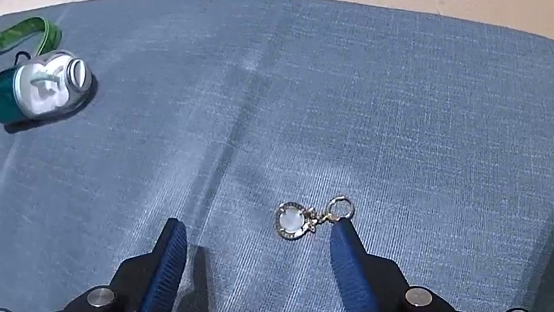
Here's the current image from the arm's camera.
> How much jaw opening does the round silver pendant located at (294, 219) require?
1.4 cm
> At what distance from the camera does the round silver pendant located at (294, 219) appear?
13.5 cm
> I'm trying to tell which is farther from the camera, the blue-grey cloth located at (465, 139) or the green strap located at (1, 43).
the green strap
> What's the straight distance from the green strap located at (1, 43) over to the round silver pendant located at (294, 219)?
30.2 cm
